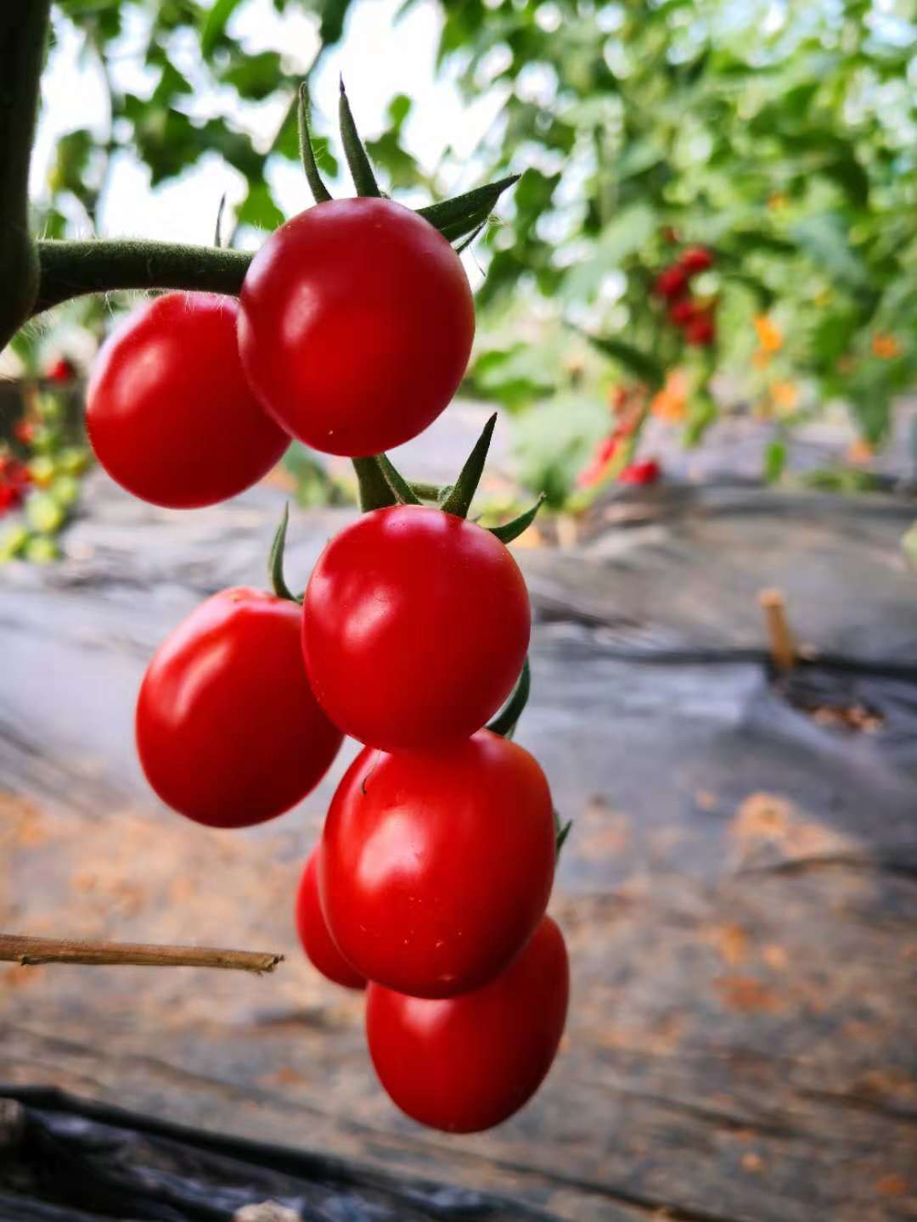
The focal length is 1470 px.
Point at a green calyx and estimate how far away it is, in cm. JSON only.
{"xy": [366, 182], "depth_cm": 19.4}
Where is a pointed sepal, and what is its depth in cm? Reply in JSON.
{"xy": [308, 149], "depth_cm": 18.9}
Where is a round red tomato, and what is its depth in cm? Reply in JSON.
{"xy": [438, 864], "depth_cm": 20.9}
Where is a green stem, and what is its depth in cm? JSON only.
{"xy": [135, 269], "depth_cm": 19.2}
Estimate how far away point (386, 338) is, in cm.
18.5
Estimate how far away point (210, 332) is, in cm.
21.5
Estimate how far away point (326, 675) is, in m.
0.203
